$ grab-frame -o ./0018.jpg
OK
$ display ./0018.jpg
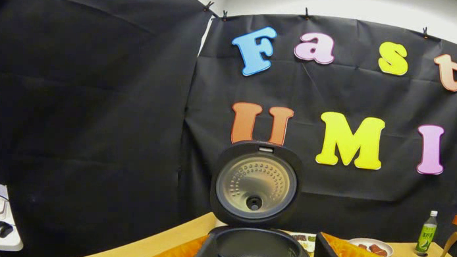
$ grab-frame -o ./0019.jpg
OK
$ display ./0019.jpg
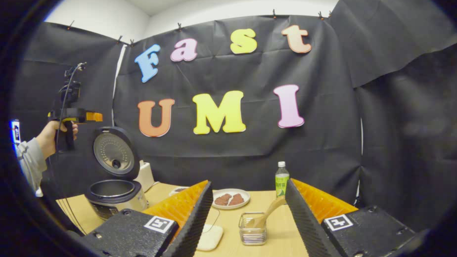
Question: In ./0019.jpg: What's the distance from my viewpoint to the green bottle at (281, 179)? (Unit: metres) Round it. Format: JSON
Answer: {"answer_m": 0.65}

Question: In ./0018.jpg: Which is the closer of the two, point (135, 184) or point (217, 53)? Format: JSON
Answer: {"answer": "point (135, 184)"}

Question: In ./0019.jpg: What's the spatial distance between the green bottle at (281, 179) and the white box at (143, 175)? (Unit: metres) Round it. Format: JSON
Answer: {"answer_m": 0.78}

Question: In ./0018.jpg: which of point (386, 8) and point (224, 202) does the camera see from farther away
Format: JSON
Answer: {"answer": "point (386, 8)"}

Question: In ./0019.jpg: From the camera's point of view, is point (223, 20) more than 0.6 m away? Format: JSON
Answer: {"answer": true}

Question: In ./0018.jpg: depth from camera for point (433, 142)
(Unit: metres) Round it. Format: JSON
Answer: {"answer_m": 0.72}

